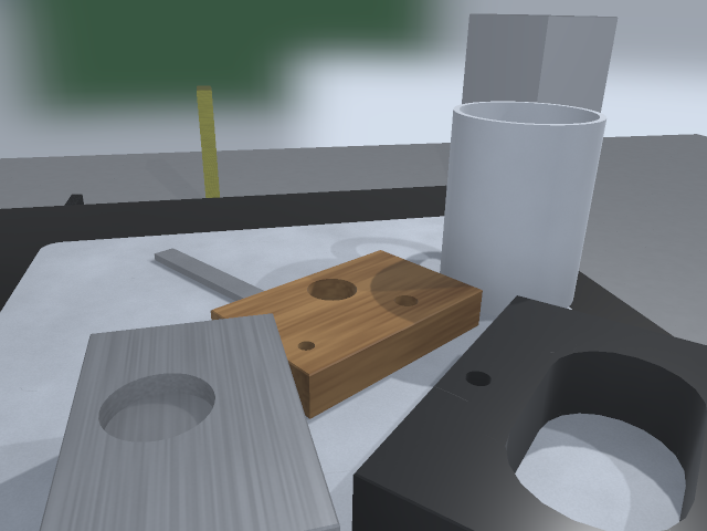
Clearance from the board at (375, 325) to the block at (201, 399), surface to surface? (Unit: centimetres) 0.4
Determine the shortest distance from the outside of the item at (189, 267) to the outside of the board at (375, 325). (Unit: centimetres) 2.2
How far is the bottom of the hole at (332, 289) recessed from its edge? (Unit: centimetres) 1.0
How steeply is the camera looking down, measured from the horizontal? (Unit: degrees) 24
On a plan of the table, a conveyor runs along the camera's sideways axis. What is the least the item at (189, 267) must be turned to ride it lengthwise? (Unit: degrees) 42
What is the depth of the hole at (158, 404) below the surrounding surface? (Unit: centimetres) 0.7
